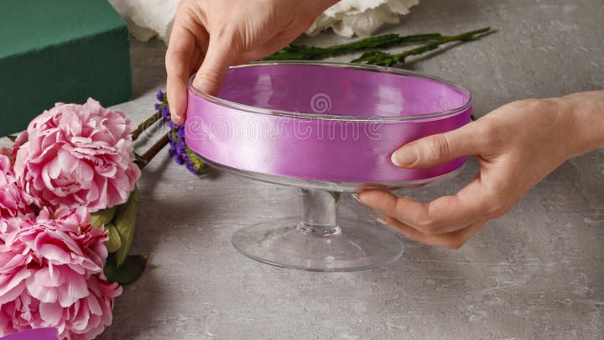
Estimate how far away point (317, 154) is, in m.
0.903
